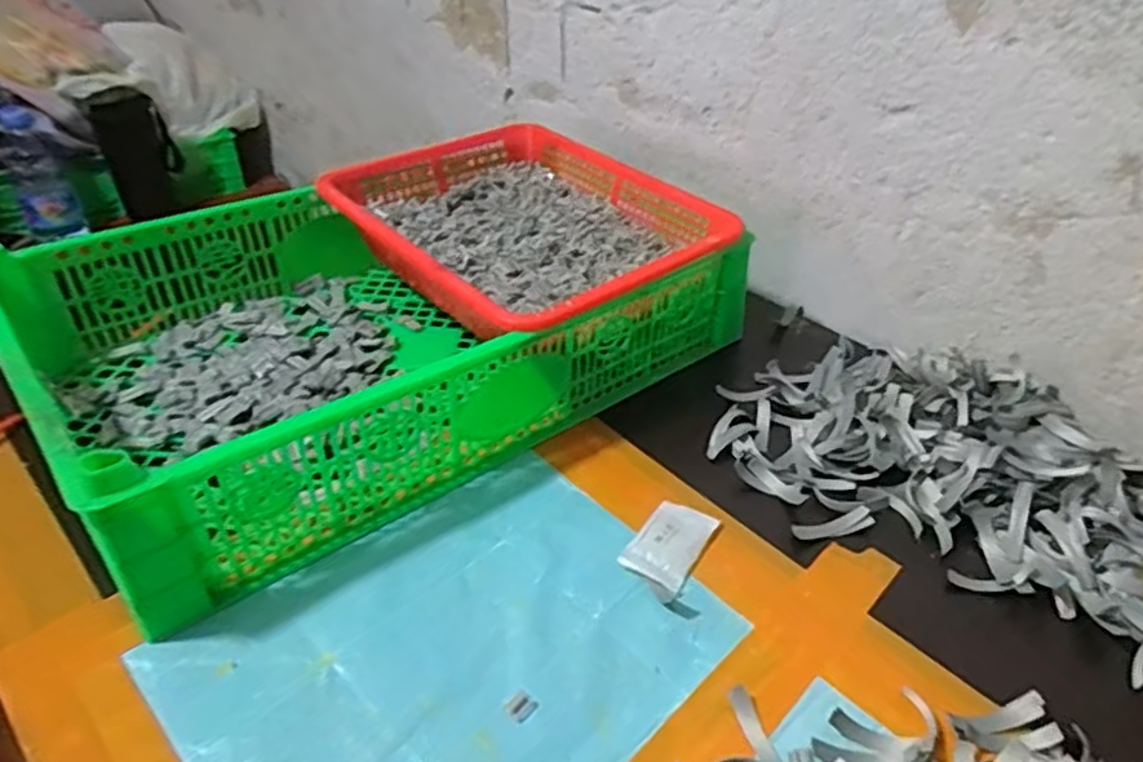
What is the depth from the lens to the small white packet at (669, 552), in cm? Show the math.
Edge pixels: (717, 519), (658, 599)
True span parallel to the image plane ≈ 6.0 cm
Apparent span = √((717 - 658)² + (599 - 519)²) = 99 px
Focal length ≈ 770 px
Depth = focal length × true span / apparent span = 770 × 6.0 / 99 = 46.7 cm
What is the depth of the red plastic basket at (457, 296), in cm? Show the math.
Edge pixels: (315, 183), (742, 234)
True span parallel to the image plane ≈ 35.6 cm
Apparent span = √((742 - 315)² + (234 - 183)²) = 430 px
Depth = focal length × true span / apparent span = 770 × 35.6 / 430 = 63.7 cm
